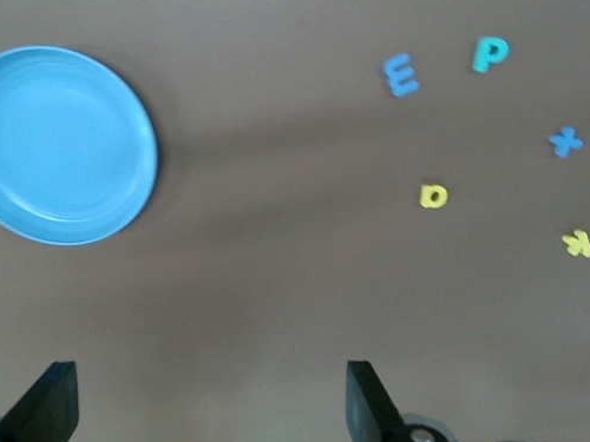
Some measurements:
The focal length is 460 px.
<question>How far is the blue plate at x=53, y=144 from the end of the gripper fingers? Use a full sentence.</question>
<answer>The blue plate at x=53, y=144 sits 364 millimetres from the gripper's fingertips.</answer>
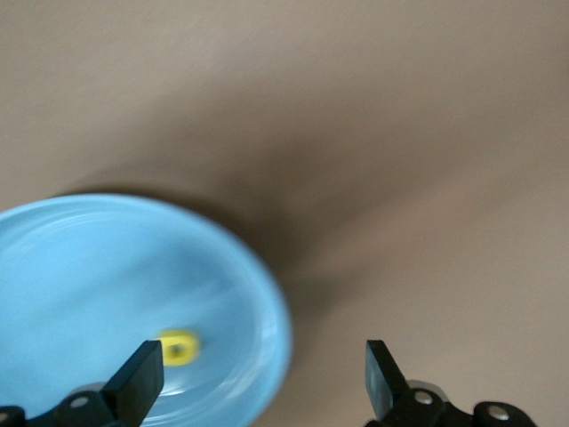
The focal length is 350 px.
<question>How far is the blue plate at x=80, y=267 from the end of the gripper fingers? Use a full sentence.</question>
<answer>The blue plate at x=80, y=267 sits 118 millimetres from the gripper's fingertips.</answer>
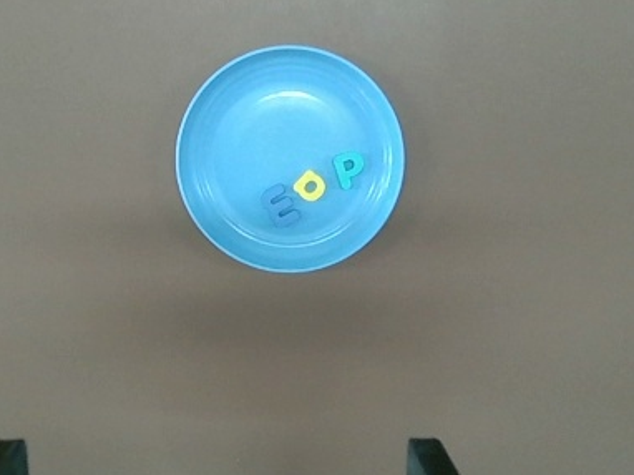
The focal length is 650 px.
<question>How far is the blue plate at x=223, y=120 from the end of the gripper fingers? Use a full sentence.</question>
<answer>The blue plate at x=223, y=120 sits 428 millimetres from the gripper's fingertips.</answer>
